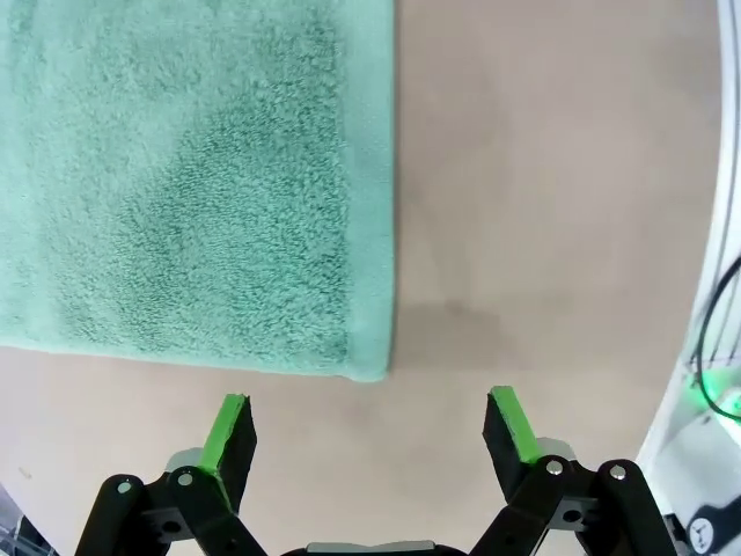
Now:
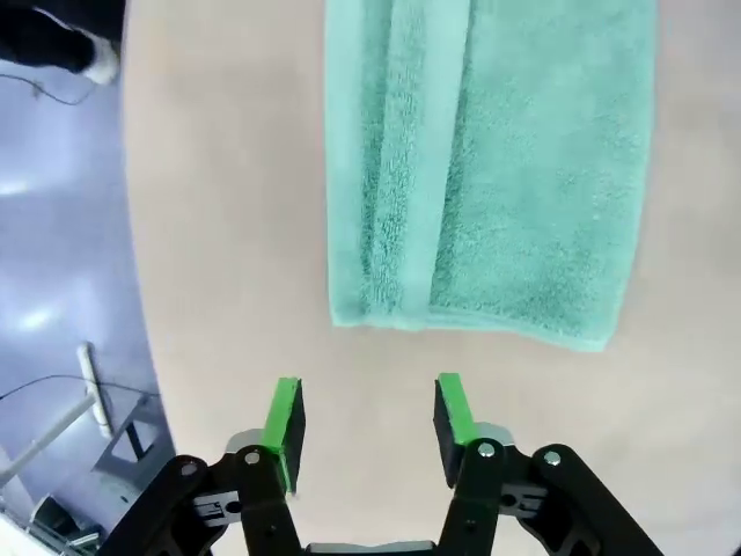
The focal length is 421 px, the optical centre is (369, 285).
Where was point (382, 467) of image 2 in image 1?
[45, 453]
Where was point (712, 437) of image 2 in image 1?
[342, 479]
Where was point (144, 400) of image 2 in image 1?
hidden
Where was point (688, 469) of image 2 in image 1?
[333, 512]
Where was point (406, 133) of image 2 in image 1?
out of view
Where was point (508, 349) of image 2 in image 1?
[41, 355]
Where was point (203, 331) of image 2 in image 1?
out of view
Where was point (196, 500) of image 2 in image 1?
on the gripper
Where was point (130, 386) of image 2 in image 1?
hidden
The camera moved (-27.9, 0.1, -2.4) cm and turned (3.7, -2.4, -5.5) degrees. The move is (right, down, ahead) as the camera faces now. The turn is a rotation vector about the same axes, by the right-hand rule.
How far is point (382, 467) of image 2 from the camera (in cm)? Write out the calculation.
Same point in image 1: (45, 453)
Lens distortion: too large to triangulate
Depth by eye ≈ 27.9 cm
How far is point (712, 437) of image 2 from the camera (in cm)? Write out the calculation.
Same point in image 1: (342, 479)
Lens distortion: too large to triangulate
Depth by eye ≈ 22.8 cm
